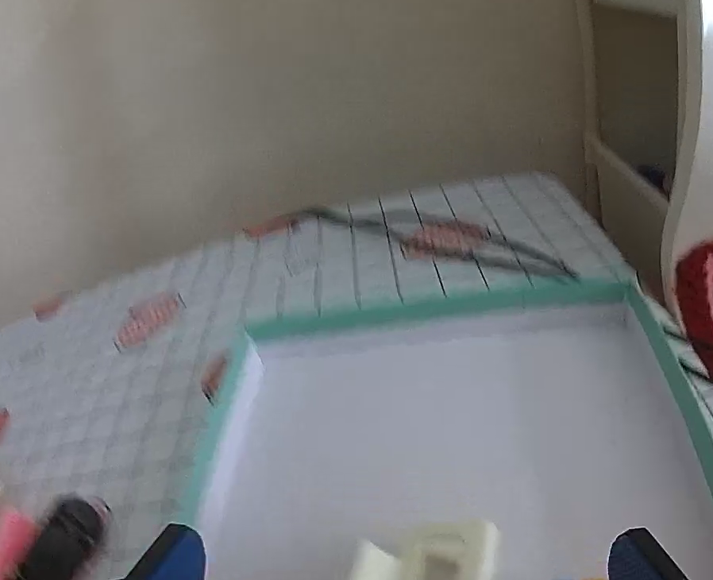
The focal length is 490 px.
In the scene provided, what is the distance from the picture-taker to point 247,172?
53.8 cm

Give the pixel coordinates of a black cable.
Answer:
(457, 239)

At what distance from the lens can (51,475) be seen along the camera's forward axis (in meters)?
0.279

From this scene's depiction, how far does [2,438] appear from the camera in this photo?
1.091 ft

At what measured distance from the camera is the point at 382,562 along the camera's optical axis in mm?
151

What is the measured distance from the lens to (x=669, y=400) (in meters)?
0.192

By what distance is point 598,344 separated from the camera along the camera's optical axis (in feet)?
0.808

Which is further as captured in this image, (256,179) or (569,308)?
(256,179)

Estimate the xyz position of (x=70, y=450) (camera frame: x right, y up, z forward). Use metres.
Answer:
(-0.209, -0.103, 0.294)

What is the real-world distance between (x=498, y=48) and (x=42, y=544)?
0.562 meters

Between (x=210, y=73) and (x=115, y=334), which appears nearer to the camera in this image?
(x=115, y=334)

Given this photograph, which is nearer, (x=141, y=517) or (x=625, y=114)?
(x=141, y=517)

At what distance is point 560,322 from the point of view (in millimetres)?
262

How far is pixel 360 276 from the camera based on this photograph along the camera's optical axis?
1.196 ft

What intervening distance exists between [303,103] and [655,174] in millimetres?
389

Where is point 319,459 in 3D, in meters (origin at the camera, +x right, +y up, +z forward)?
(-0.019, -0.083, 0.231)

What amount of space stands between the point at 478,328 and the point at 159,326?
0.863 feet

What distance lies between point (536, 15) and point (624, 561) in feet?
1.689

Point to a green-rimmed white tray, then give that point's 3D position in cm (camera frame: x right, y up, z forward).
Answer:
(457,303), at (5.7, -0.7, 27.1)
